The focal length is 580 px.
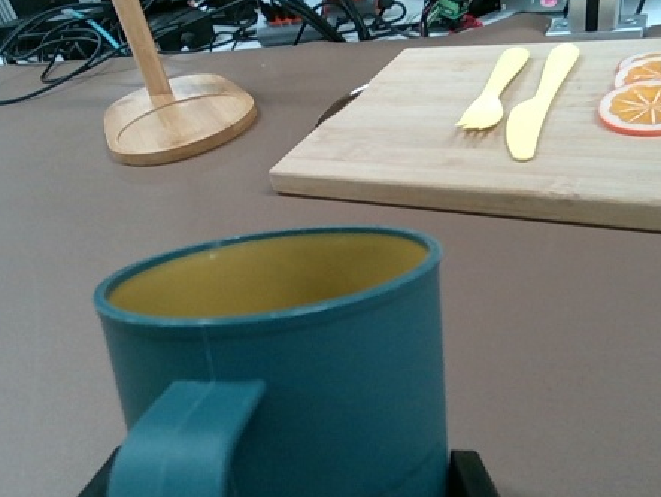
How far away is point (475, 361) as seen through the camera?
235 mm

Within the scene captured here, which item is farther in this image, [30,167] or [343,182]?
[30,167]

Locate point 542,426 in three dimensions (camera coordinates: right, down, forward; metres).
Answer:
(0.076, 0.063, 0.203)

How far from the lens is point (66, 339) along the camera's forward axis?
307 mm

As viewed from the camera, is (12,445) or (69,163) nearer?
(12,445)

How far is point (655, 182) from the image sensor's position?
287 millimetres

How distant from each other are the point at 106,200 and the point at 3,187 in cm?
14.3

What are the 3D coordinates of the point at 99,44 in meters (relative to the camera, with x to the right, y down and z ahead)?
(-0.343, -0.303, 0.868)

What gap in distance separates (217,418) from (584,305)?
199mm

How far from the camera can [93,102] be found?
2.277ft

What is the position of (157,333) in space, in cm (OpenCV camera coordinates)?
(-3.2, 1.6, 10.7)

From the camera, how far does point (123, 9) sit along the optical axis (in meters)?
0.56

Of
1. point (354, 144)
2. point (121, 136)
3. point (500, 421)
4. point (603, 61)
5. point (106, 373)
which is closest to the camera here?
point (500, 421)

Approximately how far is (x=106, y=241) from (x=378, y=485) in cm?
32.5

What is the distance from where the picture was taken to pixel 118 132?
0.55 metres

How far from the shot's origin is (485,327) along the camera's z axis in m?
0.25

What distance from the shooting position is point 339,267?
160 millimetres

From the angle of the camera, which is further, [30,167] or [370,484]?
[30,167]

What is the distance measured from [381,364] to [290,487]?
0.096 ft

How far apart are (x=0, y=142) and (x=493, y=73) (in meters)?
0.53

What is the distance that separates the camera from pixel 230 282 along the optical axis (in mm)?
161

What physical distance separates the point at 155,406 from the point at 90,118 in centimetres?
61.3

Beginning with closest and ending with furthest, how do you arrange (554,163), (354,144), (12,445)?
(12,445) < (554,163) < (354,144)
